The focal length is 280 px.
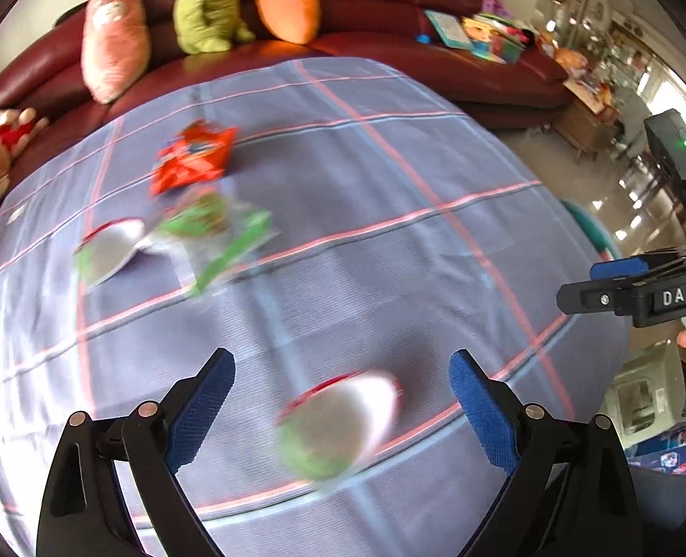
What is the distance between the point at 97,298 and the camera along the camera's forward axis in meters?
0.166

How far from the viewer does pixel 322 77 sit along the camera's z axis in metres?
0.379

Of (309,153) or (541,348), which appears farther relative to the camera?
(309,153)

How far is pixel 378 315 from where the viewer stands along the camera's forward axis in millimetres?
185

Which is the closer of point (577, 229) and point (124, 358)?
point (124, 358)

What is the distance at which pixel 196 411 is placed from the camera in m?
0.073

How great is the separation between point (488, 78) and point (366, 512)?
135.0cm

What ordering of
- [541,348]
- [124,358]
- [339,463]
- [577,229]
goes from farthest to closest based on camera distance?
[577,229]
[541,348]
[124,358]
[339,463]

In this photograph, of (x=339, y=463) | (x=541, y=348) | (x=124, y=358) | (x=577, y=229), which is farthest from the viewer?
(x=577, y=229)

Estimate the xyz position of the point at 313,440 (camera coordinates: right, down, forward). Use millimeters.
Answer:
(-15, 83, 126)

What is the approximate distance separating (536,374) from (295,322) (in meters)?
0.186

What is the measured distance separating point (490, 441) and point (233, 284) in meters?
0.176

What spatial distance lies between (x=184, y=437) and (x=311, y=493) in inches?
4.08

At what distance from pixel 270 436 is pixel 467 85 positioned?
46.19 inches

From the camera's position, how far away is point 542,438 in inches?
2.02

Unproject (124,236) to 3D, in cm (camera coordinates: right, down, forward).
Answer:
(-18.2, -3.5, 18.1)

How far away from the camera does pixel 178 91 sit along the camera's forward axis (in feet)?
1.106

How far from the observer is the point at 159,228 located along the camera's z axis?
161 mm

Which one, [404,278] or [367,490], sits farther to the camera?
[404,278]

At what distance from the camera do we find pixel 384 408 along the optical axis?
0.468 feet

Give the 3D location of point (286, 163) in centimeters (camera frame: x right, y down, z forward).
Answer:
(-5.4, -11.2, 25.3)

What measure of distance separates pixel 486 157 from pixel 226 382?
0.363 m

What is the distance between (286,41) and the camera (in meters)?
0.746
